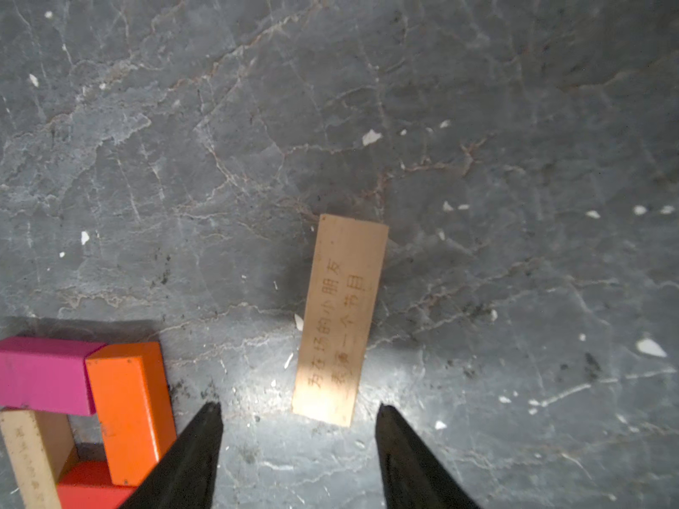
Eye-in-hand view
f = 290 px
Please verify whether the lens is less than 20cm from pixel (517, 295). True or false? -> True
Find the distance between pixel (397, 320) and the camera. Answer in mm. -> 121mm
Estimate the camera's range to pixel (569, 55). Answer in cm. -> 10.5cm
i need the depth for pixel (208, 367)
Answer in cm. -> 12.7cm
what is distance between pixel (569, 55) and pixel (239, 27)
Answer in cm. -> 11.6cm
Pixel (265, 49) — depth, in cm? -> 10.7cm
